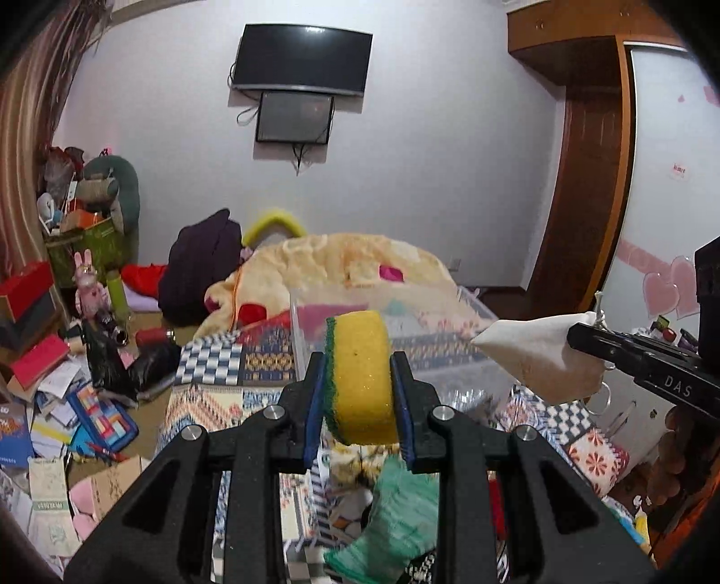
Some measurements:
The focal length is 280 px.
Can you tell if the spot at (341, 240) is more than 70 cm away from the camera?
yes

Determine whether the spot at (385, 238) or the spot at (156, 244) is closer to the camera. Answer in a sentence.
Weighing the spot at (385, 238) against the spot at (156, 244) for camera distance, the nearer is the spot at (385, 238).

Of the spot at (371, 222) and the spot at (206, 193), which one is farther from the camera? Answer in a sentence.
Of the spot at (206, 193) and the spot at (371, 222), the one sitting further away is the spot at (371, 222).

